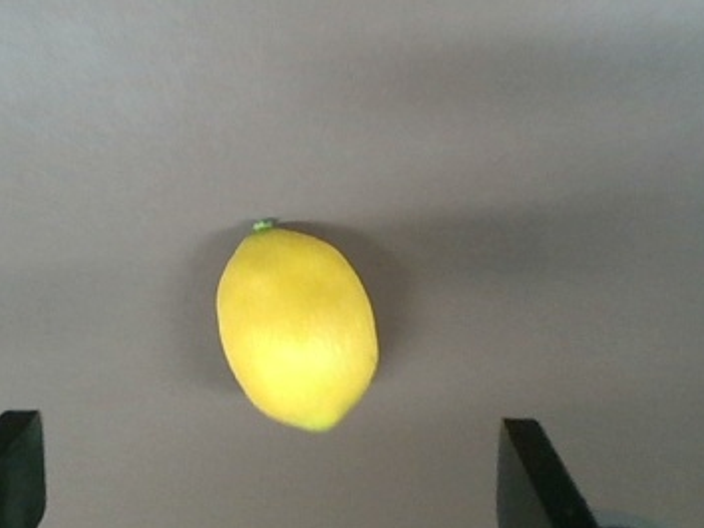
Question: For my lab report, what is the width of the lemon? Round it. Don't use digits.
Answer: Seven centimetres

